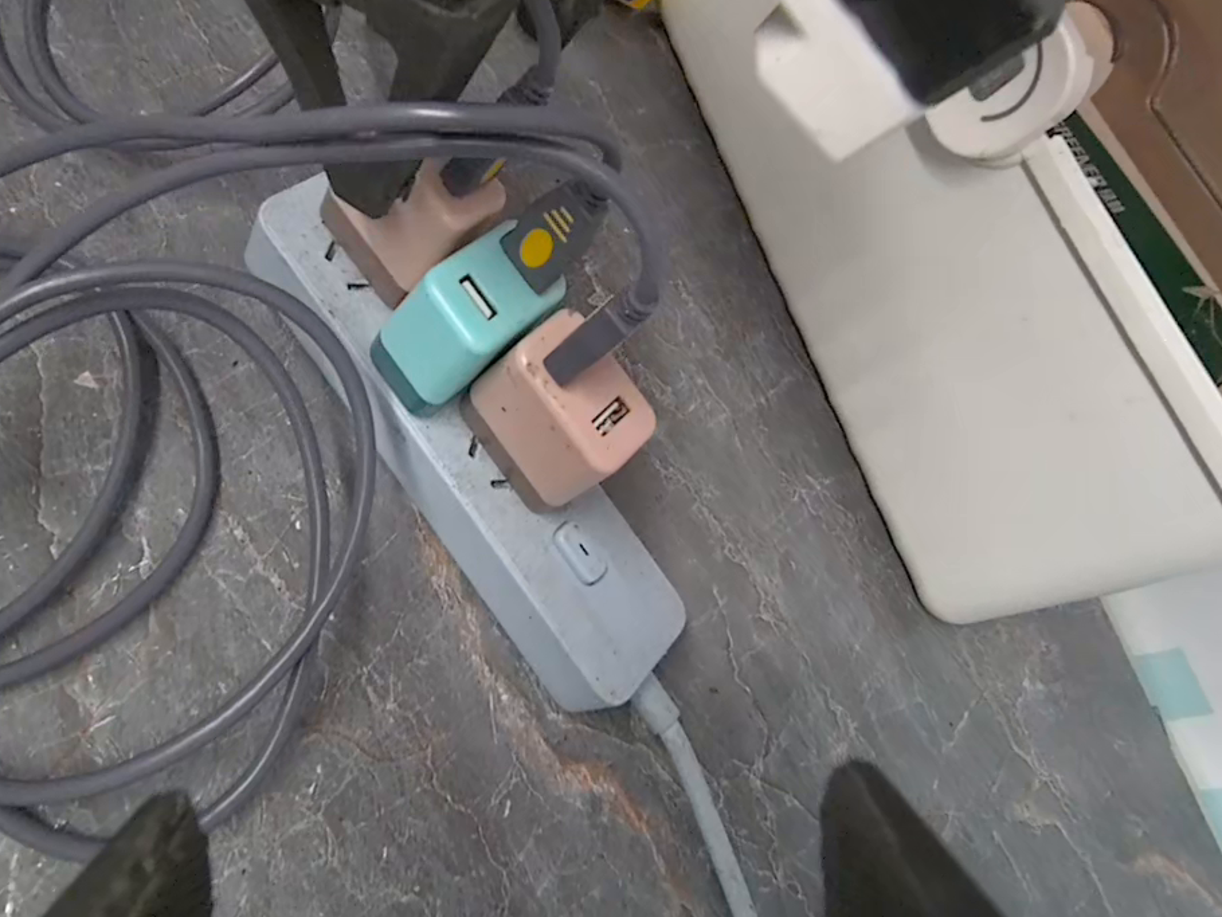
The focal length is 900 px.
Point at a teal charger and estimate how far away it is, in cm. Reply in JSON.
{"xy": [477, 304], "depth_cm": 23.5}
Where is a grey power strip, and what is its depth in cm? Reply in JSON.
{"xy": [575, 590], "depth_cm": 26.5}
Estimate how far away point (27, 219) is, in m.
0.27
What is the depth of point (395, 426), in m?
0.27
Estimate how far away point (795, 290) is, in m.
0.39
